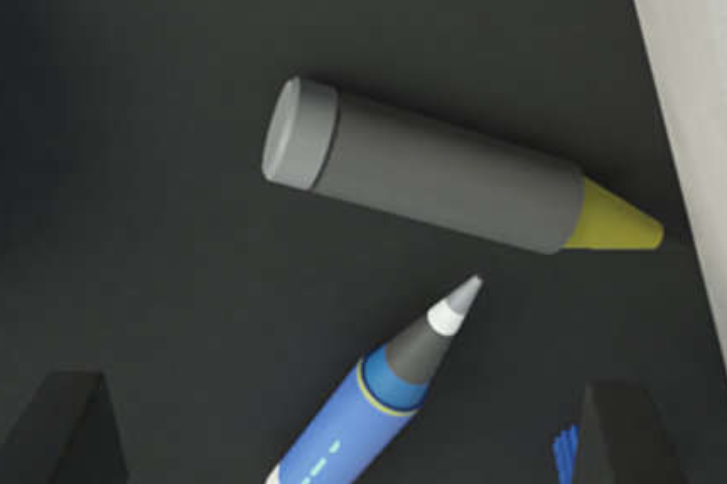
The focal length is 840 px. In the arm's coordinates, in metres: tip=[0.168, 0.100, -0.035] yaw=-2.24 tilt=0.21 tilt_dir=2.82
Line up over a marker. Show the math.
Marker: pixel (446, 176)
Spot straight below the gripper: (346, 213)
Gap right in the image ≈ 0.018 m
Gap up in the image ≈ 0.023 m
Image right, in the arm's axes = (cos(yaw), sin(yaw)) = (cos(-2.24), sin(-2.24)) = (-0.620, -0.784)
Image up, in the arm's axes = (-sin(yaw), cos(yaw)) = (0.784, -0.620)
Move = gap right × image right + gap up × image up = 0.018 × (-0.620, -0.784) + 0.023 × (0.784, -0.620) = (0.007, -0.028) m
Goal = tip + move = (0.168, 0.100) + (0.007, -0.028) = (0.175, 0.072) m
Length of the move = √(0.007² + (-0.028)²) = 0.029 m
Already lined up (within 0.02 m)? 0.029 ≥ 0.02, so no
